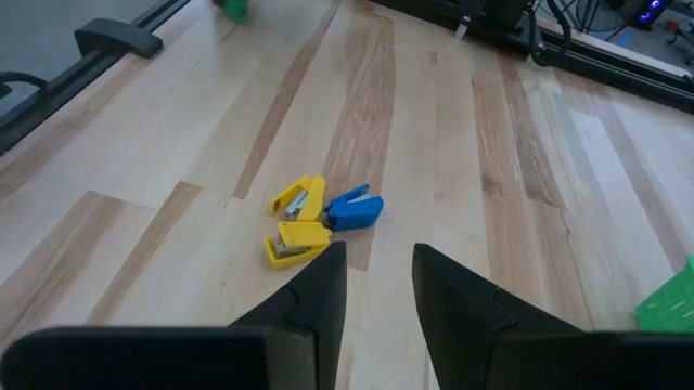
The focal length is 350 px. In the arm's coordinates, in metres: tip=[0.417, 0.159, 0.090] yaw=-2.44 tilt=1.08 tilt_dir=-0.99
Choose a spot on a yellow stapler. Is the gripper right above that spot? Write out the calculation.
Yellow stapler: pixel (301, 239)
Spot straight below the gripper: (321, 355)
Error right in the picture ≈ -0.018 m
Error up in the picture ≈ 0.057 m
Picture right, in the arm's axes = (cos(yaw), sin(yaw)) = (cos(-2.44), sin(-2.44)) = (-0.764, -0.645)
Picture up, in the arm's axes = (-sin(yaw), cos(yaw)) = (0.645, -0.764)
Move = error right × picture right + error up × picture up = -0.018 × (-0.764, -0.645) + 0.057 × (0.645, -0.764) = (0.051, -0.032) m
Target = tip + move = (0.417, 0.159) + (0.051, -0.032) = (0.468, 0.127) m
Length of the move = √(0.051² + (-0.032)²) = 0.060 m
Lined up (within 0.02 m)? 0.060 ≥ 0.02, so no
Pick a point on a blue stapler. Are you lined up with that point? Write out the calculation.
Blue stapler: pixel (352, 210)
Spot straight below the gripper: (321, 355)
Error right in the picture ≈ 0.013 m
Error up in the picture ≈ 0.085 m
Picture right, in the arm's axes = (cos(yaw), sin(yaw)) = (cos(-2.44), sin(-2.44)) = (-0.764, -0.645)
Picture up, in the arm's axes = (-sin(yaw), cos(yaw)) = (0.645, -0.764)
Move = error right × picture right + error up × picture up = 0.013 × (-0.764, -0.645) + 0.085 × (0.645, -0.764) = (0.045, -0.073) m
Target = tip + move = (0.417, 0.159) + (0.045, -0.073) = (0.462, 0.086) m
Length of the move = √(0.045² + (-0.073)²) = 0.086 m
Lined up (within 0.02 m)? 0.086 ≥ 0.02, so no
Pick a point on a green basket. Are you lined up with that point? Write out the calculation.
Green basket: pixel (666, 310)
Spot straight below the gripper: (321, 355)
Error right in the picture ≈ 0.224 m
Error up in the picture ≈ 0.037 m
Picture right, in the arm's axes = (cos(yaw), sin(yaw)) = (cos(-2.44), sin(-2.44)) = (-0.764, -0.645)
Picture up, in the arm's axes = (-sin(yaw), cos(yaw)) = (0.645, -0.764)
Move = error right × picture right + error up × picture up = 0.224 × (-0.764, -0.645) + 0.037 × (0.645, -0.764) = (-0.147, -0.173) m
Target = tip + move = (0.417, 0.159) + (-0.147, -0.173) = (0.270, -0.014) m
Length of the move = √((-0.147)² + (-0.173)²) = 0.227 m
Lined up (within 0.02 m)? 0.227 ≥ 0.02, so no
